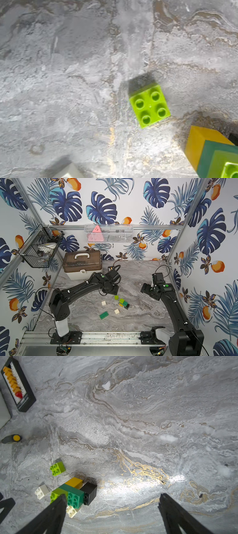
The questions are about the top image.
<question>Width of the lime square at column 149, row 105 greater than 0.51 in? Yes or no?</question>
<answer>Yes.</answer>
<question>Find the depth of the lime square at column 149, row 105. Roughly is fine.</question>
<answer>Somewhere near 8 in.</answer>
